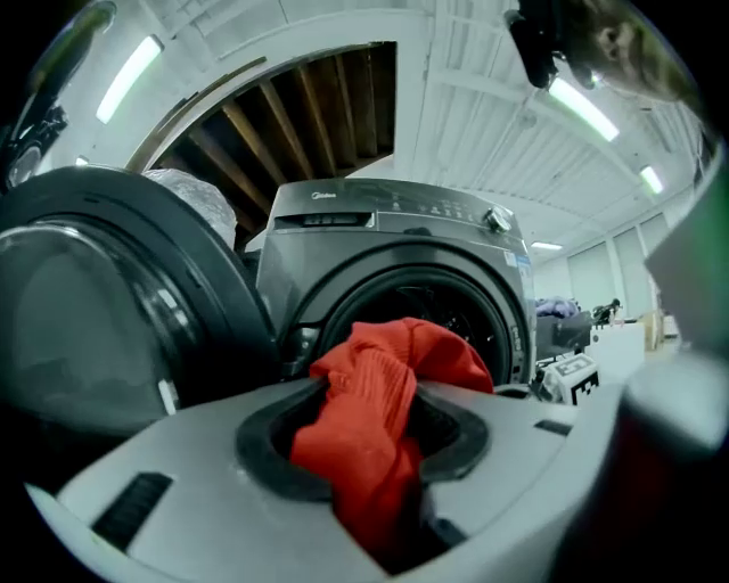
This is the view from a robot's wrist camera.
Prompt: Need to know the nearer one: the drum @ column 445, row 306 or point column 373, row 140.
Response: The drum @ column 445, row 306 is nearer the lens.

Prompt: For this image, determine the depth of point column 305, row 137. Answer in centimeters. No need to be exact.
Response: 115 cm from the camera.

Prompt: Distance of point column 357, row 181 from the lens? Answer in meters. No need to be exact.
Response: I'd estimate 0.31 m.

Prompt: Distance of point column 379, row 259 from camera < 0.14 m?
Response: no

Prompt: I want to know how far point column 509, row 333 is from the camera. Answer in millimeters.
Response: About 282 mm from the camera.

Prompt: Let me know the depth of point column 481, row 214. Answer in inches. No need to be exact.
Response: 12 in from the camera.

